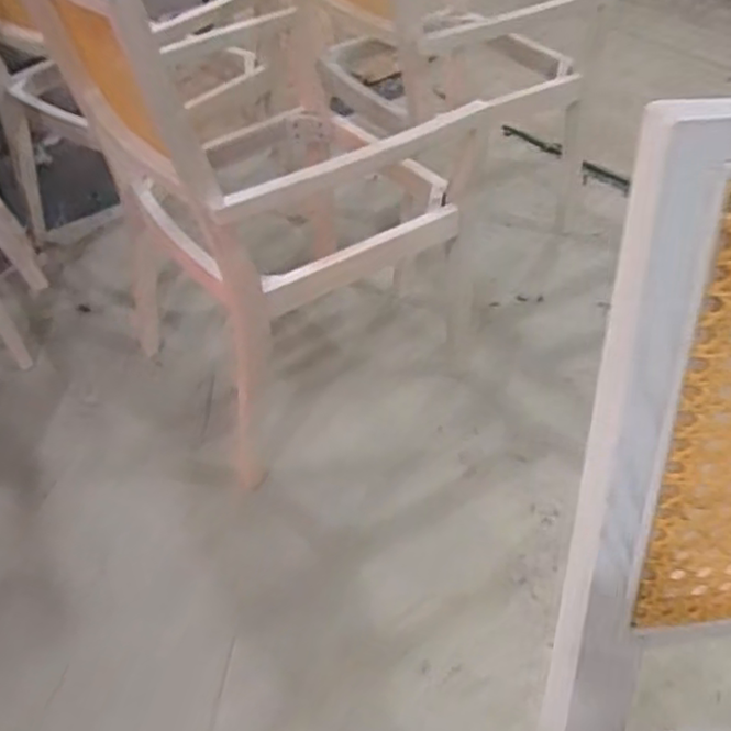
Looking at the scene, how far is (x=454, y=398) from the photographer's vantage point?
1.55 m

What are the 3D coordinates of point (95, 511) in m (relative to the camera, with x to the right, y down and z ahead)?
(-0.502, 0.271, 1.376)

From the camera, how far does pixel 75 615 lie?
1224mm

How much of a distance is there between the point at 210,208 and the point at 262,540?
0.60 meters

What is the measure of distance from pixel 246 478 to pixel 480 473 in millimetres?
446

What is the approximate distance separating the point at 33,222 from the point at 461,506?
1291 mm

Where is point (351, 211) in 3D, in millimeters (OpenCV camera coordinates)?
(-35, -377, 1823)

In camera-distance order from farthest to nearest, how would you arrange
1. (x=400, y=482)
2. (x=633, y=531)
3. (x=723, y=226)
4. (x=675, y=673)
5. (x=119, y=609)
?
(x=400, y=482) > (x=119, y=609) > (x=675, y=673) > (x=633, y=531) > (x=723, y=226)

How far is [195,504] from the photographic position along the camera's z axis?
4.488 ft

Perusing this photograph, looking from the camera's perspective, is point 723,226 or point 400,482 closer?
point 723,226

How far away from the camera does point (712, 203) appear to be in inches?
10.52

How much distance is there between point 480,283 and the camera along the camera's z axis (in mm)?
1757

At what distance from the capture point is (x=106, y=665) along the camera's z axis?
1.18m

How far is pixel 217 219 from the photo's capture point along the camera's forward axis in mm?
1029

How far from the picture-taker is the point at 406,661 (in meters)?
1.16

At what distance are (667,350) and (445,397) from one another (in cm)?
125.9

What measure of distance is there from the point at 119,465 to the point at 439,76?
146.1cm

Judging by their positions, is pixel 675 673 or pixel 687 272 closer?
pixel 687 272

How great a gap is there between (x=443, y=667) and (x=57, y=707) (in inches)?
23.59

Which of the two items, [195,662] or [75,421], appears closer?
[195,662]

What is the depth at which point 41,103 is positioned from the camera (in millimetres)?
1727

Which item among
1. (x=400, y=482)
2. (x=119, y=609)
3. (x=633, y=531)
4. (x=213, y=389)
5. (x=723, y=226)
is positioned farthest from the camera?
(x=213, y=389)

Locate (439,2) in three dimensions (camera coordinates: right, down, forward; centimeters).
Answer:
(18.5, -91.2, 187.8)
